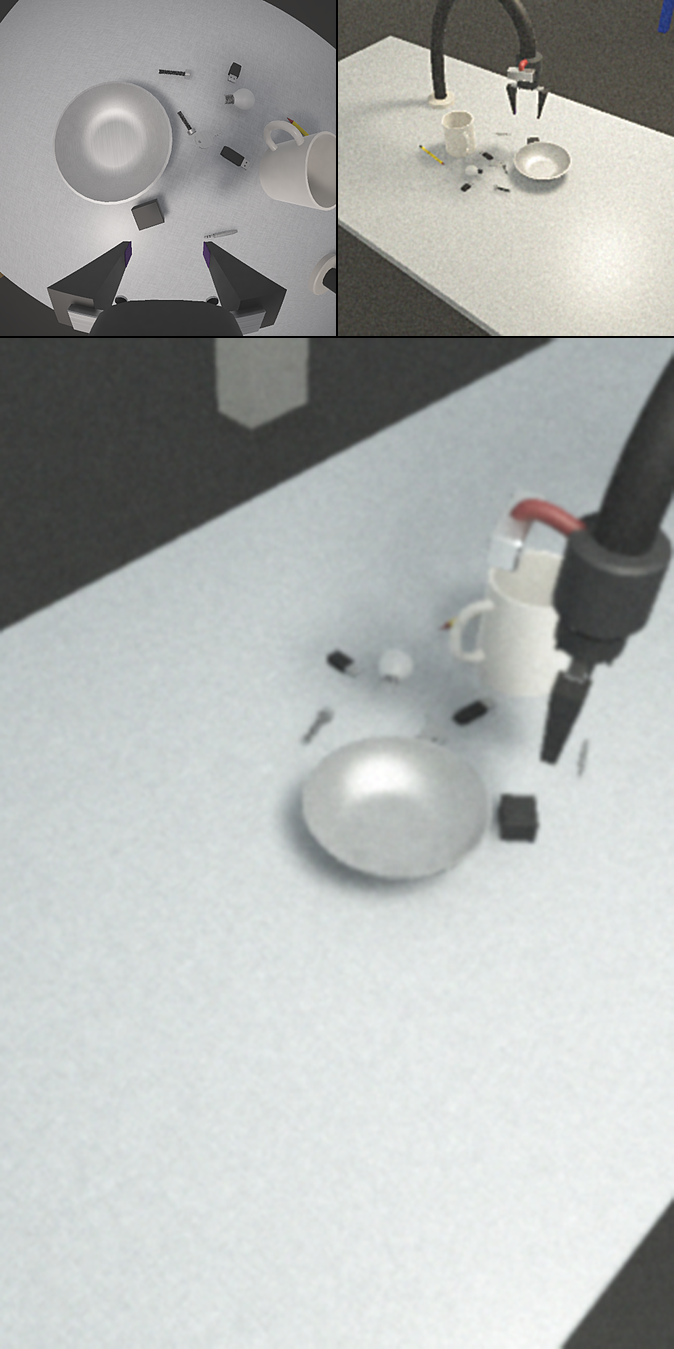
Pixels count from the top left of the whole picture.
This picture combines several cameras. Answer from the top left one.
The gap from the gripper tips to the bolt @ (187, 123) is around 15.8 cm.
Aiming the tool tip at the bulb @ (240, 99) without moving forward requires 9.8 cm to the right and 16.0 cm up.
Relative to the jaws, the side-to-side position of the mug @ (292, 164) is 13.5 cm to the right.
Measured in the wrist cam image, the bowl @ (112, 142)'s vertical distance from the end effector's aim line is 10.2 cm up.
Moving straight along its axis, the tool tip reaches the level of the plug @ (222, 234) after 9.0 cm.
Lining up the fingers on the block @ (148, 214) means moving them 2.3 cm to the left and 1.2 cm up.
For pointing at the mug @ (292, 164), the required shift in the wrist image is up.
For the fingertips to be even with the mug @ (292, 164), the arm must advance 2.3 cm.
